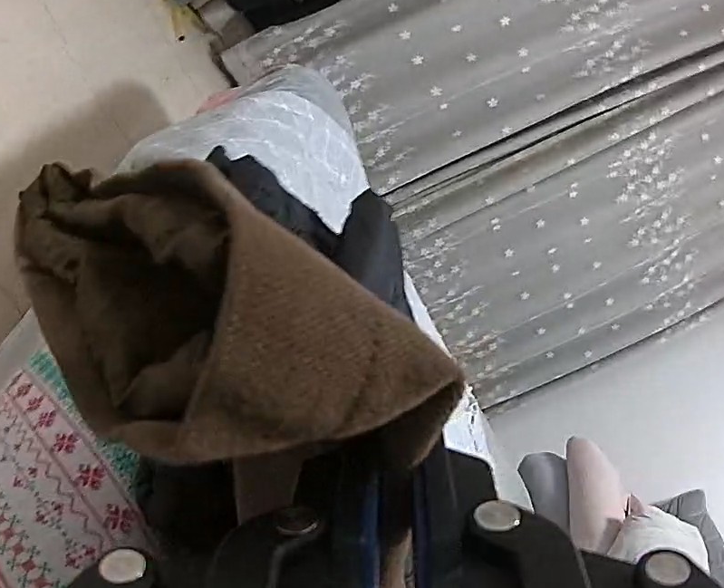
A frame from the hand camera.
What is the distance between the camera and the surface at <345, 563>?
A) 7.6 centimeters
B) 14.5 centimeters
A
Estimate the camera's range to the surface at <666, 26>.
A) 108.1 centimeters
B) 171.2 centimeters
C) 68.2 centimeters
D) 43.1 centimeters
B
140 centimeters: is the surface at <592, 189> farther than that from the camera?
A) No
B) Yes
B
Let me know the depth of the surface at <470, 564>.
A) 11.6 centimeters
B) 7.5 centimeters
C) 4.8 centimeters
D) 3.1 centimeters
B
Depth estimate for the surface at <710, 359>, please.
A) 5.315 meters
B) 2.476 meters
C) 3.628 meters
B
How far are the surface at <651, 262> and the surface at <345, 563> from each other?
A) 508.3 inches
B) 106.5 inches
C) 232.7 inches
B
